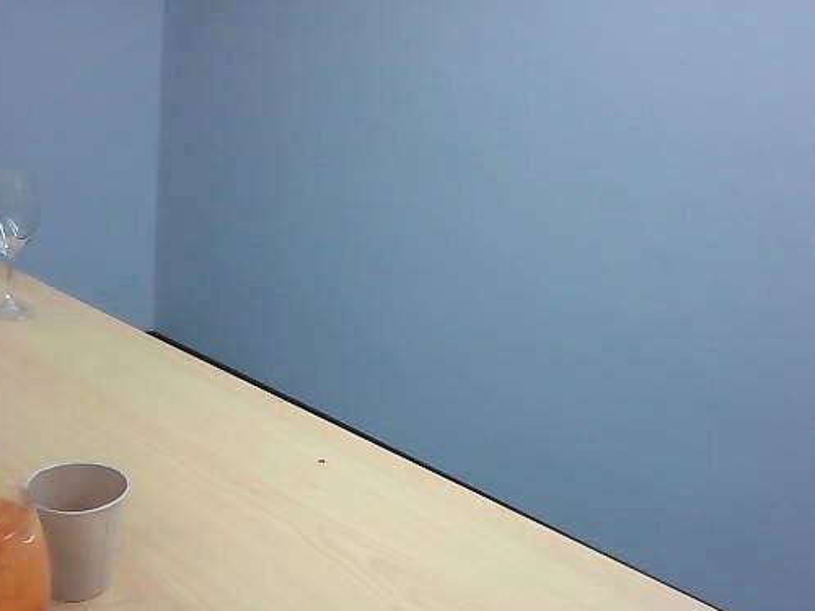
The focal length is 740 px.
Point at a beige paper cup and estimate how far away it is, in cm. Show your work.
Position in the image: (75, 496)
Edges: (78, 461), (78, 600)
Size in the image = 600 − 461 = 139 px
Physical size ≈ 11.0 cm
Depth = focal length × physical size / size in the image = 740 × 11.0 / 139 = 58.6 cm
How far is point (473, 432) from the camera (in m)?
1.92
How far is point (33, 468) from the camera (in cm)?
75.5
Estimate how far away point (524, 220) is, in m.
1.68
